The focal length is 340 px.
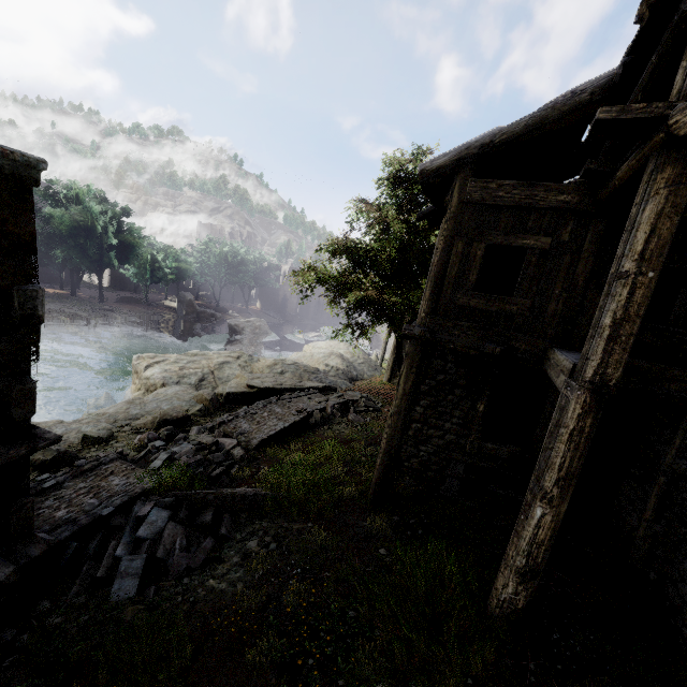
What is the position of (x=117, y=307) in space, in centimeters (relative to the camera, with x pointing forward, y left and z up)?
(4084, 2687, 428)

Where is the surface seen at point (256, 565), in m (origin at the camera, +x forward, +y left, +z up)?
(5.82, 1.48, -3.75)

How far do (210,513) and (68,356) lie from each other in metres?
25.8

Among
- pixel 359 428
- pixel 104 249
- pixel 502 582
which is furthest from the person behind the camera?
pixel 104 249

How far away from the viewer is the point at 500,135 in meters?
6.12

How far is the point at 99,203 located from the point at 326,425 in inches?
1541

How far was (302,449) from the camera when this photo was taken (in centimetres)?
1112

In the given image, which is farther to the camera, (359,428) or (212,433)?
(359,428)

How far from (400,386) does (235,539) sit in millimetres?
4366

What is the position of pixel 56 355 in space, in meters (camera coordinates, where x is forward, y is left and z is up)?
(25.12, 21.00, -0.90)

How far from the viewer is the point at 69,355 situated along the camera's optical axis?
84.4ft

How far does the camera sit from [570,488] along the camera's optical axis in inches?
161

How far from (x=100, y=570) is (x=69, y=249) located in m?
41.6

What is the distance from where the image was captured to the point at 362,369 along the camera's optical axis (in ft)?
92.1

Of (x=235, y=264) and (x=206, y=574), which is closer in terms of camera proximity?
(x=206, y=574)

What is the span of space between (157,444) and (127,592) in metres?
5.54

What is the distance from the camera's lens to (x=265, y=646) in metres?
4.29

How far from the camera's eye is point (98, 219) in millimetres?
35812

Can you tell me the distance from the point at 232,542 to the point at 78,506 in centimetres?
323

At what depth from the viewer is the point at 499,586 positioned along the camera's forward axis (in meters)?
4.52

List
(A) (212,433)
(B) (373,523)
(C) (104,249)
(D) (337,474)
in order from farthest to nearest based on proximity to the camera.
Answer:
(C) (104,249), (A) (212,433), (D) (337,474), (B) (373,523)

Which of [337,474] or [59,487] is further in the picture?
[337,474]

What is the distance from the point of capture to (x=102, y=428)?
10883mm
